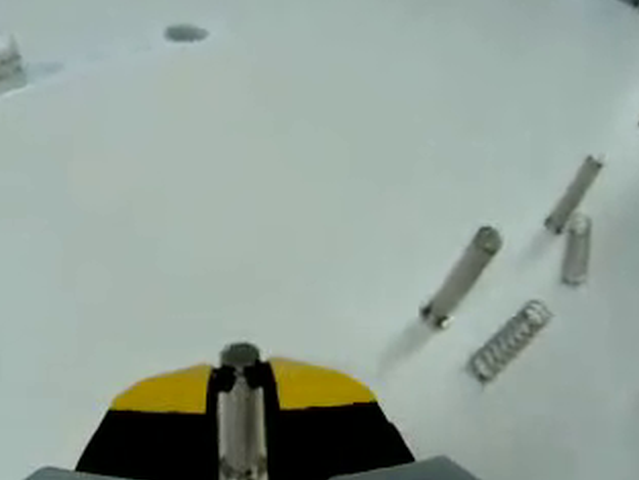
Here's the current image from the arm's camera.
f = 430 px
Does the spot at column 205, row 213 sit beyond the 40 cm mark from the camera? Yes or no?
no

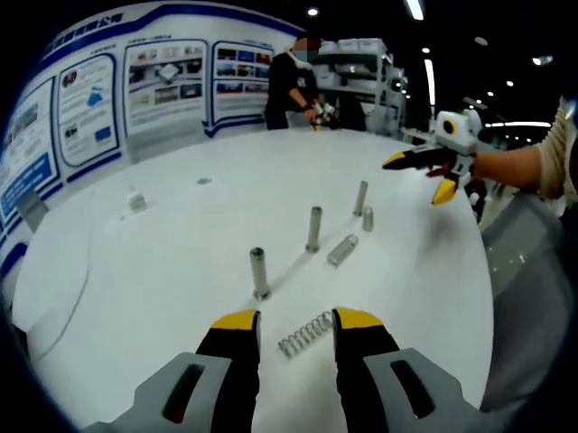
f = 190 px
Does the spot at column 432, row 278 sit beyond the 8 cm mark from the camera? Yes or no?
yes

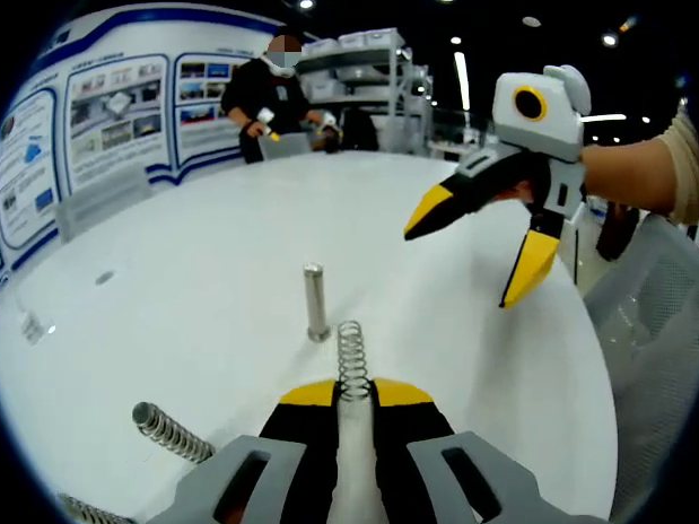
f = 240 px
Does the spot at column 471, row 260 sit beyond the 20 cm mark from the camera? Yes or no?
yes

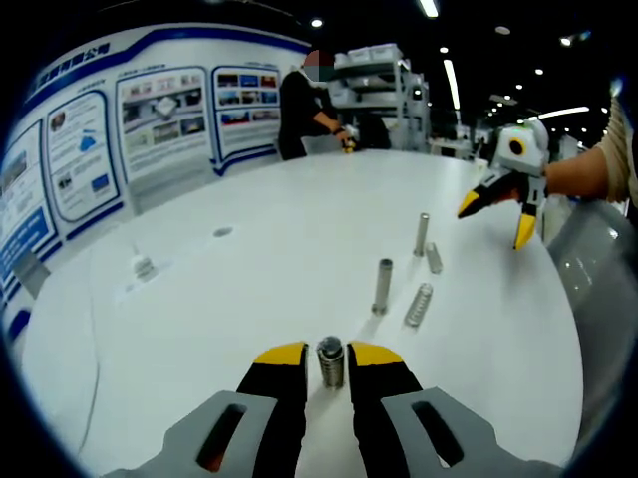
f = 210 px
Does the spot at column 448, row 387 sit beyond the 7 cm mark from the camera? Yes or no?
yes

